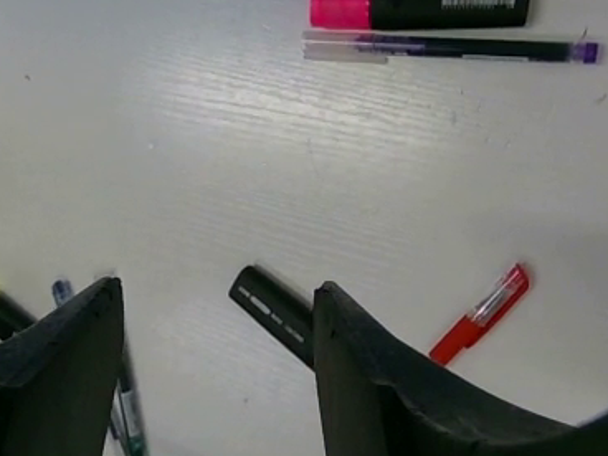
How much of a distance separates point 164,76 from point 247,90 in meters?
0.06

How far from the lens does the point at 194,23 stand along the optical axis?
1.234 feet

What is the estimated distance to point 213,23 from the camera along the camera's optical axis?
1.218 ft

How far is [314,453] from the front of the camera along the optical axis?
0.38 m

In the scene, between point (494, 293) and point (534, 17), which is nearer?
point (534, 17)

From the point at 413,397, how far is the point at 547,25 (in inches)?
10.72

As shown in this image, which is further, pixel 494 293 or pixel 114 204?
pixel 114 204

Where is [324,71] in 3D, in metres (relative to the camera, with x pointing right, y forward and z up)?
(0.011, 0.351, 0.084)

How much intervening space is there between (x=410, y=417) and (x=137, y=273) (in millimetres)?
360

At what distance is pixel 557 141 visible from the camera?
1.033 feet

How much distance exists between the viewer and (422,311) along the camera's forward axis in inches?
13.75

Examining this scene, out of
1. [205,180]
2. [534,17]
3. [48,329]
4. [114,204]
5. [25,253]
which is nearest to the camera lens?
[48,329]

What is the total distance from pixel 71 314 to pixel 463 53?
25.7 centimetres

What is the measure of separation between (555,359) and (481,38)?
15.9 centimetres

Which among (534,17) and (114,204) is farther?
(114,204)

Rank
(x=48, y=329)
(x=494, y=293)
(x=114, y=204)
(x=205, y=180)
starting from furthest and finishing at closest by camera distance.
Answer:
(x=114, y=204) → (x=205, y=180) → (x=494, y=293) → (x=48, y=329)

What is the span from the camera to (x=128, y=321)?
16.64 inches

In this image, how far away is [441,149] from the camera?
0.34m

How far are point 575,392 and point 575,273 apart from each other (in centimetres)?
5.8

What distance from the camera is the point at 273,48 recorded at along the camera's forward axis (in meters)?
0.36

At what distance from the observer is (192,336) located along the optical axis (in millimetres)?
405

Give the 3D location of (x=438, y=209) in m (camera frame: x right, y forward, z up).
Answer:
(0.068, 0.339, 0.010)

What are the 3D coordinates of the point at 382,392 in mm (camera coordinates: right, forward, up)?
(10, 85, -21)
